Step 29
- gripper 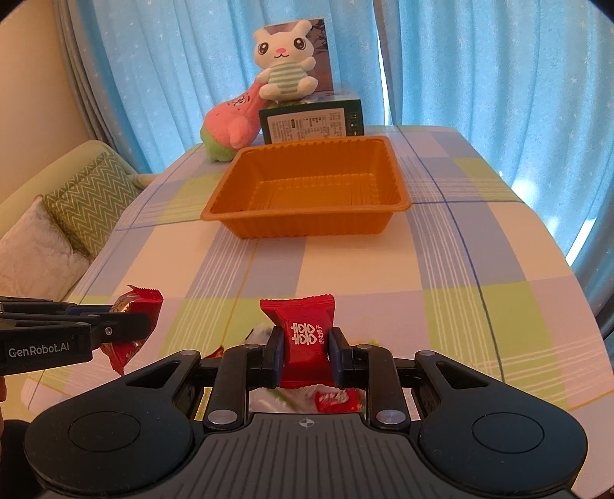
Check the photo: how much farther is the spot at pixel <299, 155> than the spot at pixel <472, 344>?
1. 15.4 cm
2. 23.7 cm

2

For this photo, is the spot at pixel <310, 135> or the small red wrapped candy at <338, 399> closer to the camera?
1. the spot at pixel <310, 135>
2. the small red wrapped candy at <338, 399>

2

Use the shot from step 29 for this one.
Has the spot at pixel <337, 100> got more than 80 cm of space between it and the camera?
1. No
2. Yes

1

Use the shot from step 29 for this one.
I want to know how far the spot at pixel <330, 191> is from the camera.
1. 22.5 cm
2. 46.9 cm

2

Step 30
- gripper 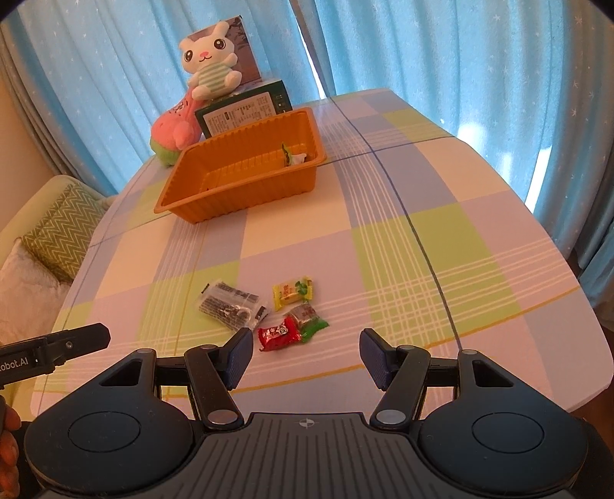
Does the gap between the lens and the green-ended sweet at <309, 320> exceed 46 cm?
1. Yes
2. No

2

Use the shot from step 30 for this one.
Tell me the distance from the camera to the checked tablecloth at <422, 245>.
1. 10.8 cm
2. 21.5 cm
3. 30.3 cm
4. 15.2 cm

3

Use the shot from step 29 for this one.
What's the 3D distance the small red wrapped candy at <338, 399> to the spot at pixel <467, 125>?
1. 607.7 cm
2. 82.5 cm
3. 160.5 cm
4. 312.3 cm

2

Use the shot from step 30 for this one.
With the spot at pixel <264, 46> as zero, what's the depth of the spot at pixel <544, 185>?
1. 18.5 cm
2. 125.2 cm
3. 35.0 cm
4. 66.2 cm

1

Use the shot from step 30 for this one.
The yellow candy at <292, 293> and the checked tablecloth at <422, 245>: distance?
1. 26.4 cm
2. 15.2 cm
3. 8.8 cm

2

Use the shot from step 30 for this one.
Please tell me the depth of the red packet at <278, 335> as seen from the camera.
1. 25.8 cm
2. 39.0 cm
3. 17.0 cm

1

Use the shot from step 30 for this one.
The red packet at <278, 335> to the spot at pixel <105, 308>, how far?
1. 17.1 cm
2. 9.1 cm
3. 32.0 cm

3

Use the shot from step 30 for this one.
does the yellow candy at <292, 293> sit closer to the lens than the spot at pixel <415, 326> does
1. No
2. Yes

1

